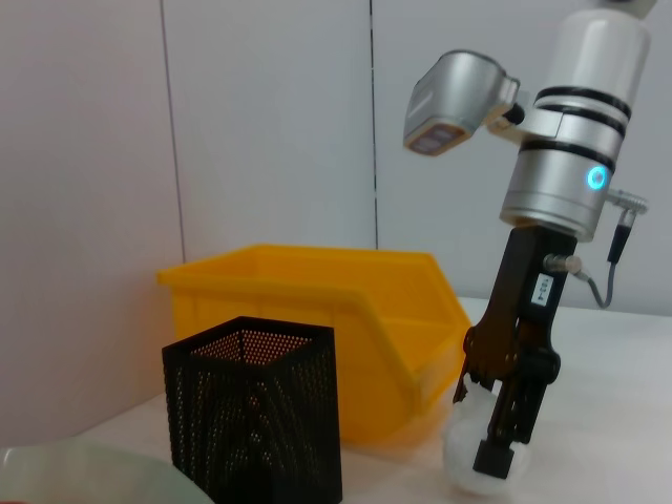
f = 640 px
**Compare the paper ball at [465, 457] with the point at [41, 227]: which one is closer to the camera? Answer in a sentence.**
The paper ball at [465, 457] is closer.

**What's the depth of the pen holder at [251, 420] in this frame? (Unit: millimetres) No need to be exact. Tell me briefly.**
Roughly 328 millimeters.

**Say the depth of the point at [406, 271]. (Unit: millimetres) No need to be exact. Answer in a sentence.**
I'd estimate 545 millimeters.

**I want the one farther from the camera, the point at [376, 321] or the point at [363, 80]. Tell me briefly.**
The point at [363, 80].

